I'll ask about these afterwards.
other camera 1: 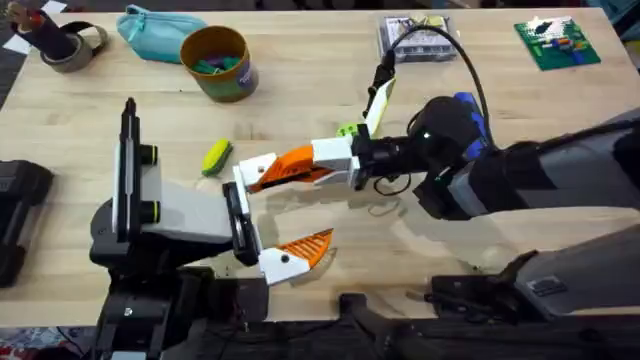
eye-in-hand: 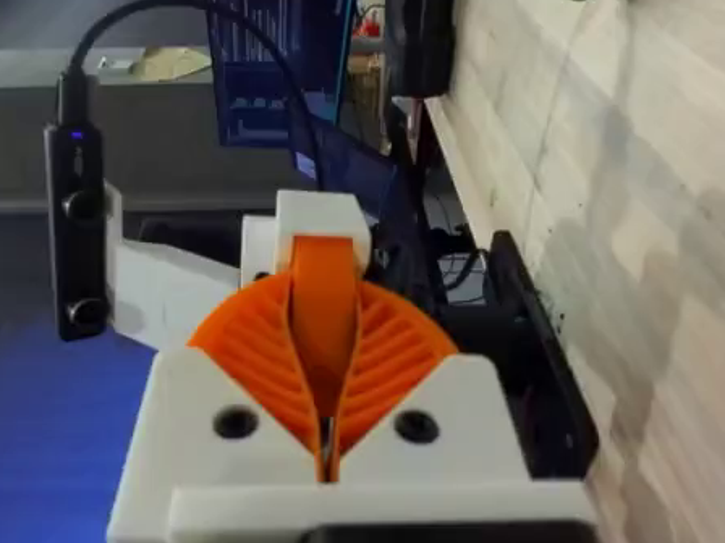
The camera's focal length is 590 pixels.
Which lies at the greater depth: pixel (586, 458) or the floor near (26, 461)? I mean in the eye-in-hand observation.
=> floor near (26, 461)
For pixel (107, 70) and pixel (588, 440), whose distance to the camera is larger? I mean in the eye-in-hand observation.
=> pixel (107, 70)
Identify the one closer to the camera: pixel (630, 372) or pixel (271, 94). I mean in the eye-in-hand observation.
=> pixel (630, 372)
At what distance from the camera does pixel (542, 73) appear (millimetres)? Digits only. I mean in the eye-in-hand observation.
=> 413
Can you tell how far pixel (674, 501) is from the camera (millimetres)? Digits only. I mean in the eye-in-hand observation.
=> 279
